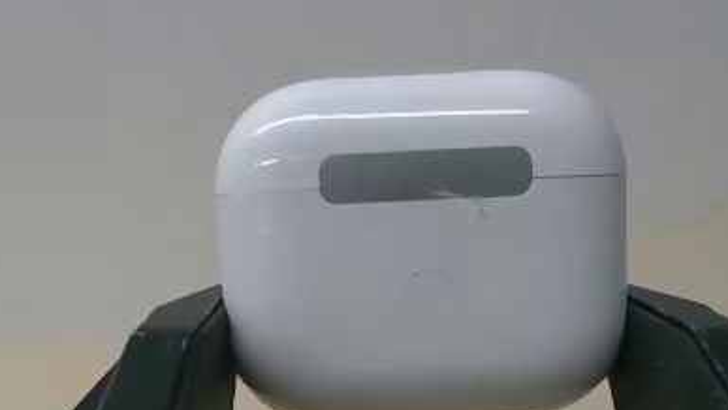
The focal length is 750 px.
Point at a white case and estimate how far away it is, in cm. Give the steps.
Pixel: (420, 226)
Opposite edges: (221, 256), (623, 238)
Size in pixels = sqrt((623 - 221)^2 + (256 - 238)^2) = 402 px
True size ≈ 4.7 cm
Depth = focal length * true size / size in pixels = 750 * 4.7 / 402 = 8.8 cm
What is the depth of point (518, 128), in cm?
8.5
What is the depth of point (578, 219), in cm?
8.5
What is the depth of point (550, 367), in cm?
8.6
